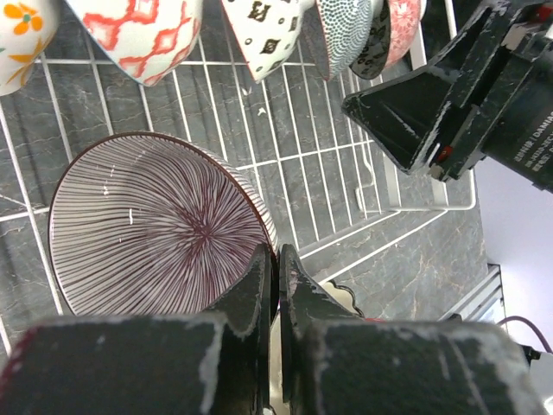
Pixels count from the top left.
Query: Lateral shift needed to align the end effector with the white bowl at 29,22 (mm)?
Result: Left by 101 mm.
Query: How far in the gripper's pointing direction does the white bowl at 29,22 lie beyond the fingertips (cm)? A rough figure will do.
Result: 7 cm.
